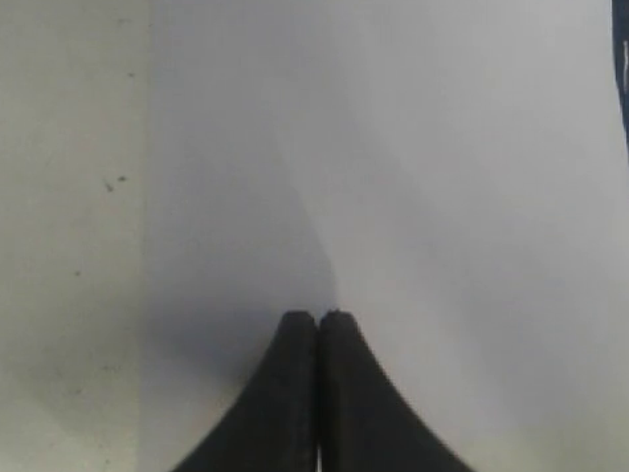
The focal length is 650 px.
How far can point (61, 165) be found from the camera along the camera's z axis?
0.11m

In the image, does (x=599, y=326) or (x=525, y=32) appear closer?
(x=525, y=32)

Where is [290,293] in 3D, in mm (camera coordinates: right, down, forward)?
(-5, 11, 128)

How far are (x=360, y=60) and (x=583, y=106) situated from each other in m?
0.06

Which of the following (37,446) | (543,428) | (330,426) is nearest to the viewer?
(330,426)

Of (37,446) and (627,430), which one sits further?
(627,430)

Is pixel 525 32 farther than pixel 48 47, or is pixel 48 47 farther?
pixel 525 32

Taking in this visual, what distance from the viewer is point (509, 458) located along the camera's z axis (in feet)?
0.53

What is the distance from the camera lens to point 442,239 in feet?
0.46

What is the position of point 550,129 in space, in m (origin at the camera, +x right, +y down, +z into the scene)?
(0.053, -0.024, 0.148)

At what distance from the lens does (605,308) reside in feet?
0.54

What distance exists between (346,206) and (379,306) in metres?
0.02

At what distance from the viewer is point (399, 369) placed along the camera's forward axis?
142 mm

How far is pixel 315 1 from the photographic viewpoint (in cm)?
11.9

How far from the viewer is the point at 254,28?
0.12 metres

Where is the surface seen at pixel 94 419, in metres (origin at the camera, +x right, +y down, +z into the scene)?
(-0.038, 0.031, 0.116)

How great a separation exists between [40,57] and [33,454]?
0.214ft

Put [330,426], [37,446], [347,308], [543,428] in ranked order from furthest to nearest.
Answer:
1. [543,428]
2. [347,308]
3. [37,446]
4. [330,426]

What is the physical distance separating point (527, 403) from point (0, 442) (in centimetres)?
11.4

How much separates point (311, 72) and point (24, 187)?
0.05 metres

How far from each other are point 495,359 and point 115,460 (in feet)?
0.28

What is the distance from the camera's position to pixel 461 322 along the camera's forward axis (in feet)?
0.48

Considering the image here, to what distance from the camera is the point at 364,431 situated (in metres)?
0.08
